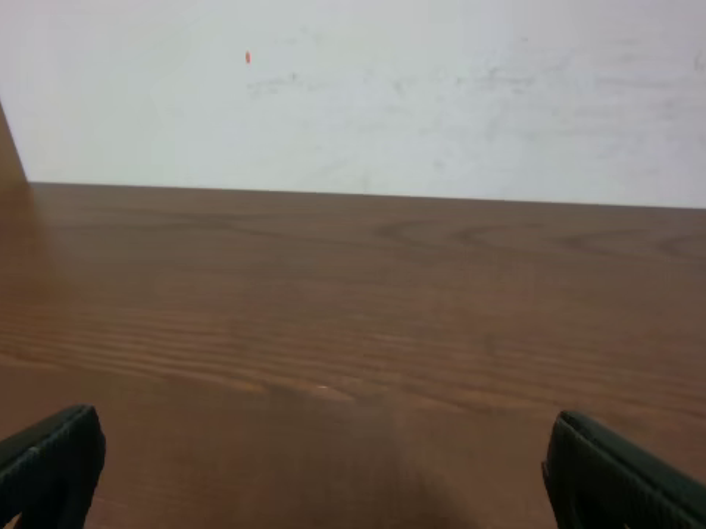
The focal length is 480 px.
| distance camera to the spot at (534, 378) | 34.2 cm |
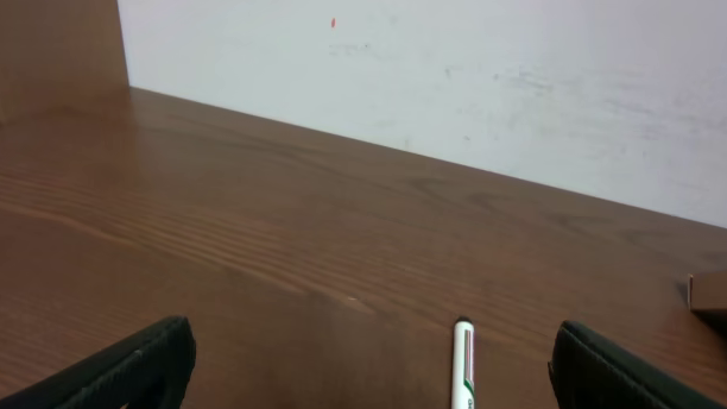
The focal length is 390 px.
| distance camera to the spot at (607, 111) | 52.6 cm |
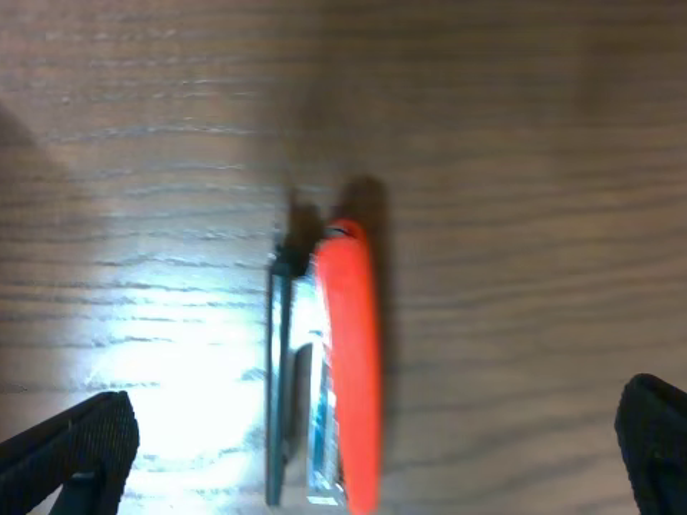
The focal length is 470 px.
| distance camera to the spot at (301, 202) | 15.0 cm |
